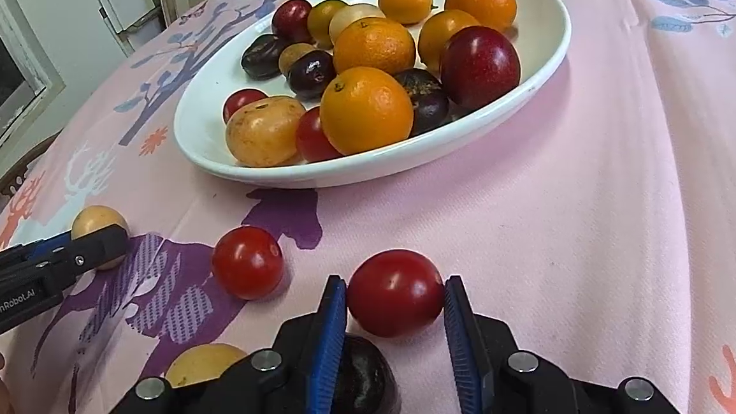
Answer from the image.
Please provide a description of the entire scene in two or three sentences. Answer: A black gripper with blue-lined jaws is positioned around a round, red, tomato-like item above a pink patterned tablecloth. A white dish holding orange citrus fruits and assorted red, dark and yellowish produce stands behind it. Further items lie on the cloth nearby, and part of a second black gripper is visible at the left, beside a pale yellowish item.
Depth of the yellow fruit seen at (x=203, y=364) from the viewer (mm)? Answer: 108
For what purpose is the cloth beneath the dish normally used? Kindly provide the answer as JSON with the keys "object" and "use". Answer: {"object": "tablecloth", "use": "covering a table to protect and decorate its surface"}
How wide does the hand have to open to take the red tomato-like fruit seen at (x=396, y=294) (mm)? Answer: 30
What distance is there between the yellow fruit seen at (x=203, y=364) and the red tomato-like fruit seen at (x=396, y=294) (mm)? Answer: 68
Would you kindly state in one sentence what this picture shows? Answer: The picture shows a robotic gripper at a round red item on a cloth-covered table, with a white dish of assorted produce behind it.
